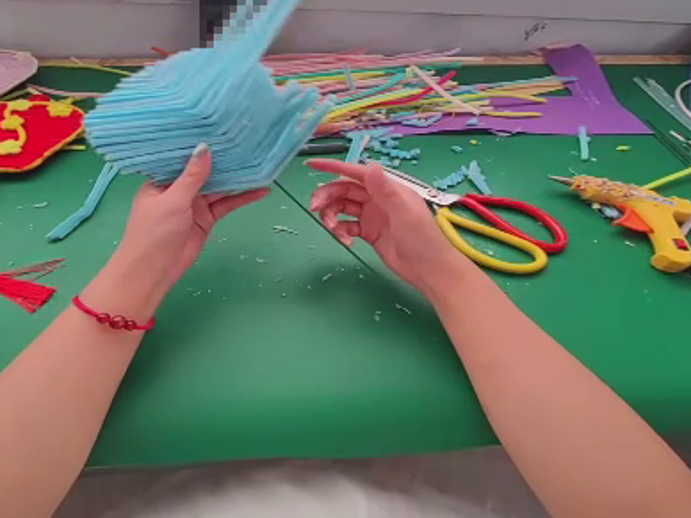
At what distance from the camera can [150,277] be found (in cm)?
35.4

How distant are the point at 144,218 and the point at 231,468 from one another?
240 mm

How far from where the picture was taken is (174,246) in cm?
36.3

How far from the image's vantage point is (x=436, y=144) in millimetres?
598

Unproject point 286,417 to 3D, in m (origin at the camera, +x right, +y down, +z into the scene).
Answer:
(-0.045, 0.147, 0.435)

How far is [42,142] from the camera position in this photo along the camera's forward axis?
509 mm

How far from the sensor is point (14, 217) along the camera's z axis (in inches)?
18.35

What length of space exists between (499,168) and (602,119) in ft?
0.626

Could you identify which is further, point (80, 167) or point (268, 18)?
point (80, 167)

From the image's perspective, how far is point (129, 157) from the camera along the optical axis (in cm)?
35.1

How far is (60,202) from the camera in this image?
0.487 metres

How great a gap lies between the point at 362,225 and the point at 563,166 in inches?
11.14

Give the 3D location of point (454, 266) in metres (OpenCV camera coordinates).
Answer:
(0.071, 0.005, 0.396)

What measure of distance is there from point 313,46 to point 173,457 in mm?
619

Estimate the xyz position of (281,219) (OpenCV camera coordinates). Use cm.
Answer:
(-5.8, -4.6, 49.4)

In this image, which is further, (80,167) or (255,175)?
(80,167)

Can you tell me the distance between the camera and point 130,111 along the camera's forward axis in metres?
0.351

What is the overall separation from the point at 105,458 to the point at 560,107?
661mm

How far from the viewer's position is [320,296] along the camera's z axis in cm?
45.8

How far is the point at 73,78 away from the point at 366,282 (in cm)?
48.5

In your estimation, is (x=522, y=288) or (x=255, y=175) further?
(x=522, y=288)
